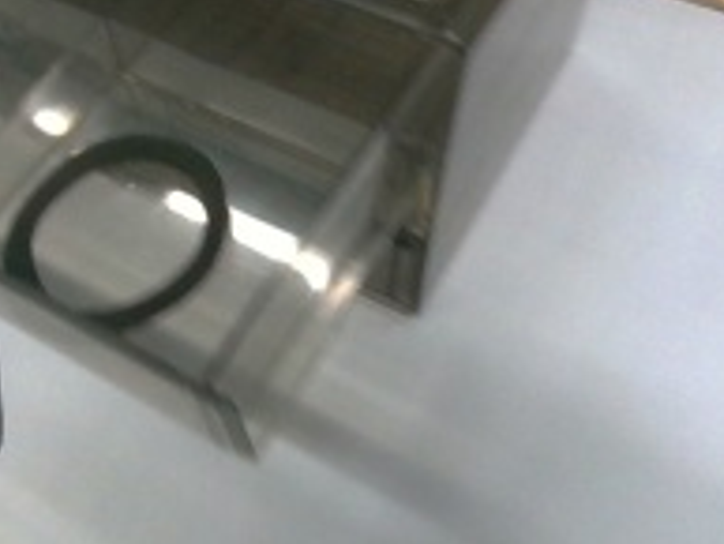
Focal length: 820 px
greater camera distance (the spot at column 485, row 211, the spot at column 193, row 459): The spot at column 485, row 211
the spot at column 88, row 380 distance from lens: 0.227 m
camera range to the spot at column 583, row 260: 0.255 m
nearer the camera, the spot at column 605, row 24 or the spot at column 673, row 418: The spot at column 673, row 418
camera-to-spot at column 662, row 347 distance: 0.241 m
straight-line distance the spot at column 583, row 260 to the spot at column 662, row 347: 0.034 m
